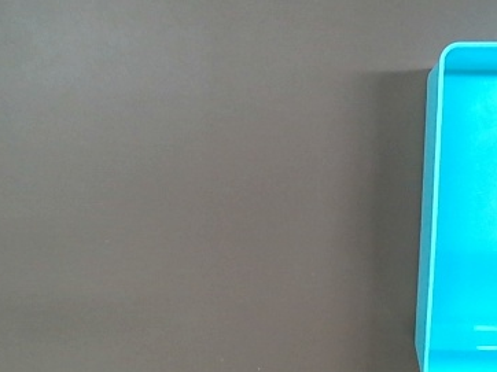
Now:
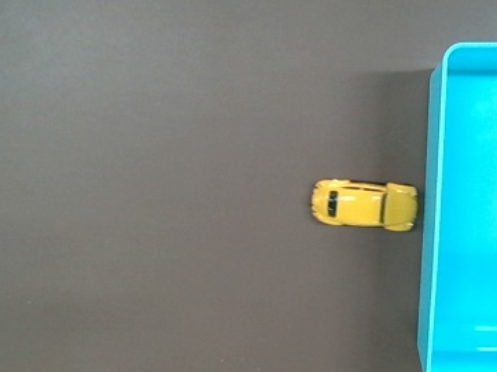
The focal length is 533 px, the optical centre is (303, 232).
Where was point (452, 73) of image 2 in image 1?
[449, 73]
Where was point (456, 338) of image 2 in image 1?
[455, 337]
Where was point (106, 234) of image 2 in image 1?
[105, 233]
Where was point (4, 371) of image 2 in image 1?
[4, 370]
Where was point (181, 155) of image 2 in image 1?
[180, 155]
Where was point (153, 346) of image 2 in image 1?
[152, 346]
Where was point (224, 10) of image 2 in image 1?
[223, 10]
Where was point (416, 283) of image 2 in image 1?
[414, 282]
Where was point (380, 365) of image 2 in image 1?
[379, 365]
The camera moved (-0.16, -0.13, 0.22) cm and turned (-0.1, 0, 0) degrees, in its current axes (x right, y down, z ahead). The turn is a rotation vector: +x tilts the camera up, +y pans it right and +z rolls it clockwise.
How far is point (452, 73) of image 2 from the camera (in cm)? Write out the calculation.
Match in image 1: (449, 73)
Lens distortion: small
With the camera's turn undone = (449, 73) rotated by (0.1, 0, 0) degrees = (449, 72)
Parallax in x = 449 - 452 = -3 px, too small to triangulate
Depth by eye ≈ 52.5 cm
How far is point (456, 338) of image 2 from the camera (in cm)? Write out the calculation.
Match in image 1: (455, 337)
Lens distortion: small
With the camera's turn undone = (455, 337) rotated by (0.1, 0, 0) degrees = (455, 336)
Parallax in y = 336 - 338 = -2 px, too small to triangulate
Depth by eye ≈ 58.1 cm
